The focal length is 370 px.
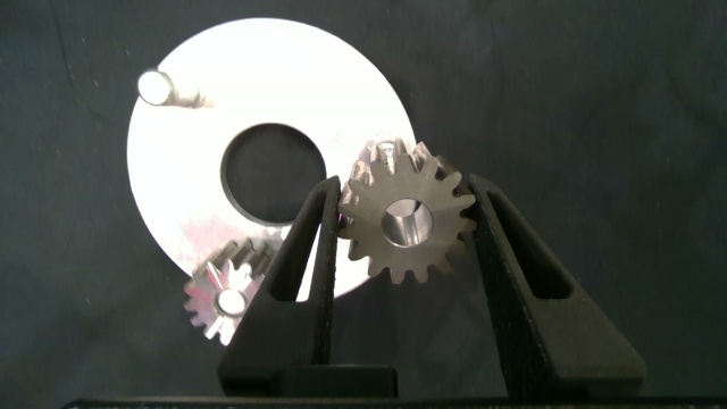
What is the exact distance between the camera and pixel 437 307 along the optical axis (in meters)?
0.201

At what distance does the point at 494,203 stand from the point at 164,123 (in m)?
0.149

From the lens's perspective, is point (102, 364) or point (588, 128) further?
point (102, 364)

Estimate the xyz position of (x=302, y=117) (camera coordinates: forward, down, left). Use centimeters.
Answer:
(16.8, -4.0, 3.0)

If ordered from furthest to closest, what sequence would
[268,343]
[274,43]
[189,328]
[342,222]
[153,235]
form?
[189,328] → [153,235] → [274,43] → [342,222] → [268,343]

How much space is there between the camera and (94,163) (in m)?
0.178

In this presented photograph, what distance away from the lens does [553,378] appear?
0.203 feet

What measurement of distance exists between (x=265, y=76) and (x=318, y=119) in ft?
0.098

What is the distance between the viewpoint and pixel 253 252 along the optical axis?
17.7cm

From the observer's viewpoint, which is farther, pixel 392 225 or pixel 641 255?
pixel 641 255

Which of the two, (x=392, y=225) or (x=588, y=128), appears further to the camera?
(x=588, y=128)

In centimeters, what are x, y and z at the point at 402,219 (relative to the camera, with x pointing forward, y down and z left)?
(11.8, 0.5, -1.1)

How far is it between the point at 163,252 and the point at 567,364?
190 mm

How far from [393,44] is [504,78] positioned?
0.174ft

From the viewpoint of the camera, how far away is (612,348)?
65mm

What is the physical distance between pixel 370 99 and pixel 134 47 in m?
0.109

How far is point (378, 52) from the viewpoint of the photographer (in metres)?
0.165

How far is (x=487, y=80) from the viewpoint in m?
0.168

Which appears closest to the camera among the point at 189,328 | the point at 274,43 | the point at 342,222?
the point at 342,222

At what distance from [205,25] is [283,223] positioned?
0.316 ft

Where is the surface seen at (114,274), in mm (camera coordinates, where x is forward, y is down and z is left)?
(194, 37, 135)

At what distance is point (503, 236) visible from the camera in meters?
0.091

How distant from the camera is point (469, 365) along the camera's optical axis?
0.691 feet
